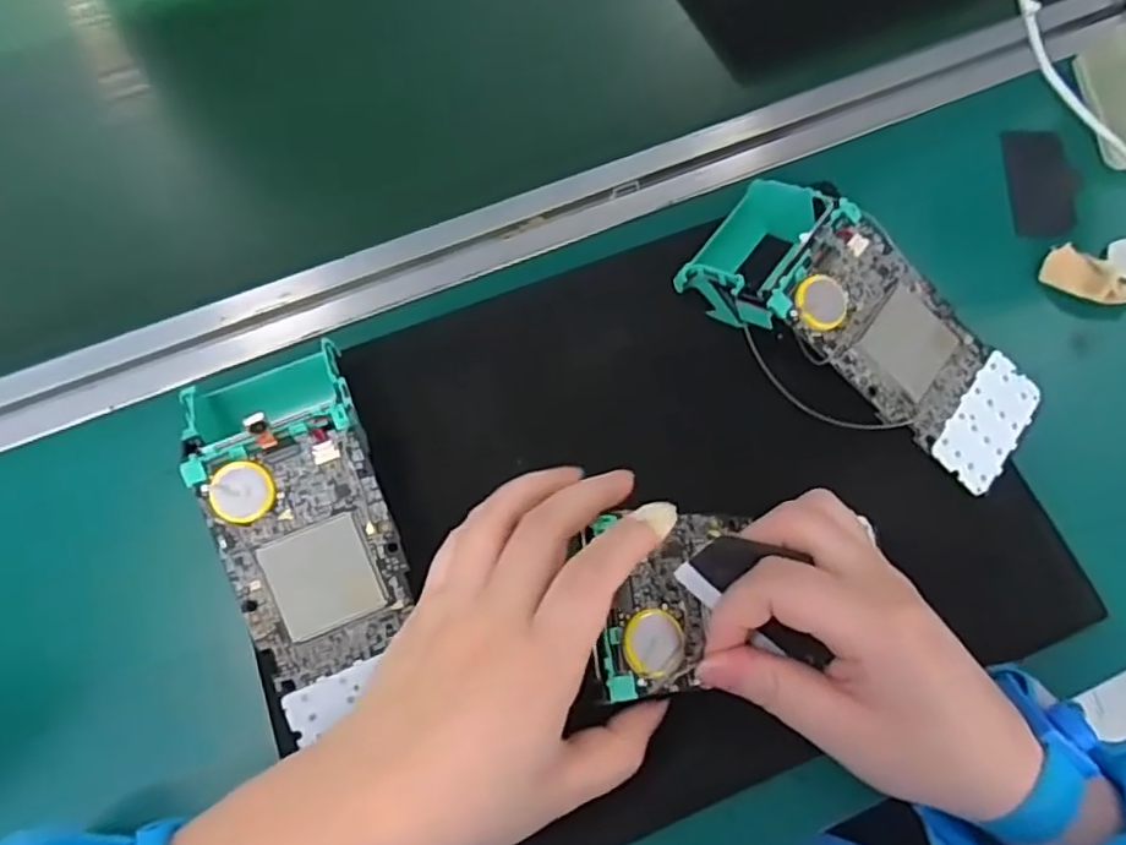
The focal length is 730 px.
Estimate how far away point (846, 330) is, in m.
0.319
